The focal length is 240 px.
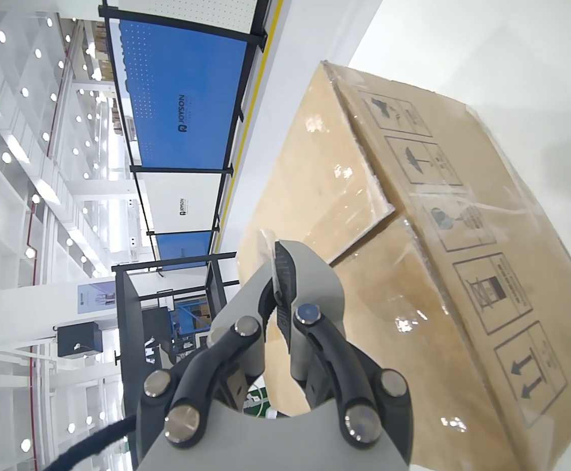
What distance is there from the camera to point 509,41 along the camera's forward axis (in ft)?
0.616

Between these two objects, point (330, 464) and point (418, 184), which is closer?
point (330, 464)

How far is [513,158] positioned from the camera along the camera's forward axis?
7.80 inches

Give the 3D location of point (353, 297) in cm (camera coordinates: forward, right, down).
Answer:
(17.0, 4.7, 4.6)

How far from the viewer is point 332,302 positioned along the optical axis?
94 mm

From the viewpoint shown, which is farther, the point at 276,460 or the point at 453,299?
the point at 453,299

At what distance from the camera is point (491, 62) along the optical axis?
203mm

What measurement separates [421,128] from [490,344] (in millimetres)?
144

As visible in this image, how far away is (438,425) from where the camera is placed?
0.393ft

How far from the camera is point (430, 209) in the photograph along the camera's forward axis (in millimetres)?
137

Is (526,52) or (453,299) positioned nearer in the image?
(453,299)

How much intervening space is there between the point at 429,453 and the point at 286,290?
0.417 feet

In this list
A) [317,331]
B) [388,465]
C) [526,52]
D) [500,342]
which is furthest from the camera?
[526,52]

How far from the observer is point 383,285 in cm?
14.5

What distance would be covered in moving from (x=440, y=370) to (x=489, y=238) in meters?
0.085

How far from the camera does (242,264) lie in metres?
0.389

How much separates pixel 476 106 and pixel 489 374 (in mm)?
232

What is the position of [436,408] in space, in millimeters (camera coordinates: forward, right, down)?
(121, 80, 92)

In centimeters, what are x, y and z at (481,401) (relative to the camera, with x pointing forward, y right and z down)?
(10.2, 8.9, 7.5)

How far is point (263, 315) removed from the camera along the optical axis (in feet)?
0.311

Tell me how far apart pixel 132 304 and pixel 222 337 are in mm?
1010

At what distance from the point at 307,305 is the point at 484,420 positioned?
0.102m

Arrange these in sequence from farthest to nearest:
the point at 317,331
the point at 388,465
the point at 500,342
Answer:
the point at 500,342 → the point at 317,331 → the point at 388,465
